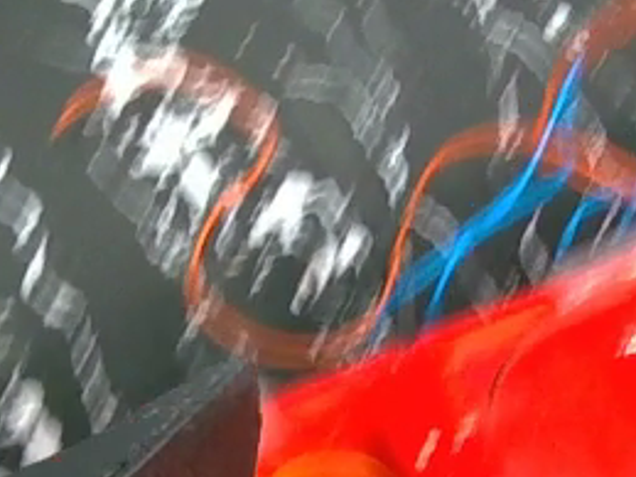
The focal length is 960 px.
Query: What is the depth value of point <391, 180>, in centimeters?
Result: 37.3
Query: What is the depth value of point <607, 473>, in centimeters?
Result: 32.6
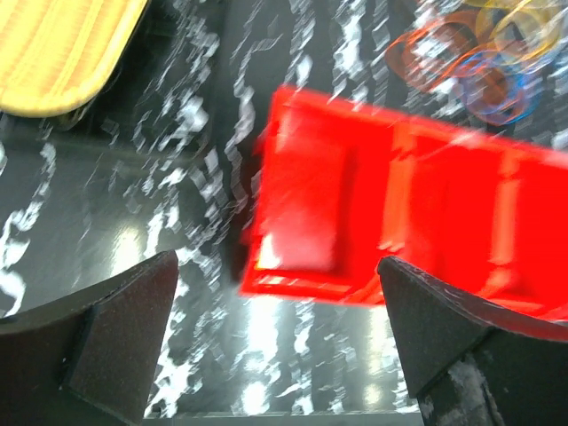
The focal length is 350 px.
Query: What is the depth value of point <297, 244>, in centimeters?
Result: 36.3
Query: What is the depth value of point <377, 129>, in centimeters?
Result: 31.7
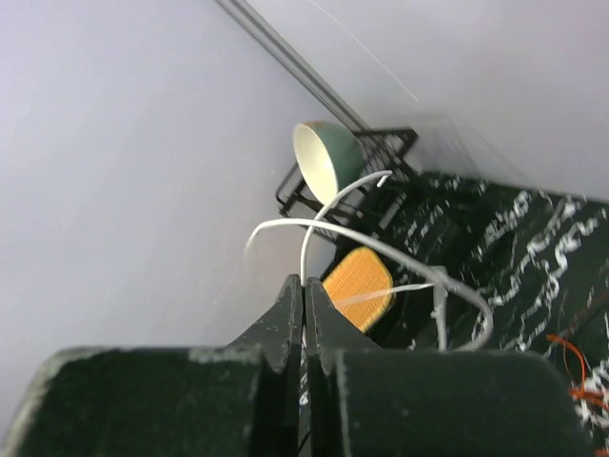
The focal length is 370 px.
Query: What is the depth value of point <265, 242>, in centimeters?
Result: 81.1
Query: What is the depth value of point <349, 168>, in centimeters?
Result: 61.3
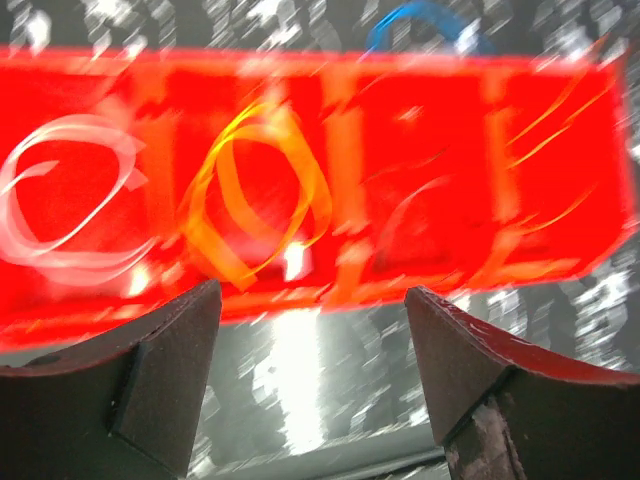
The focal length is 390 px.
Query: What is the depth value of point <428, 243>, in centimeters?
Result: 35.8
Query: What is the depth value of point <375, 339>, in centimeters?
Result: 35.1
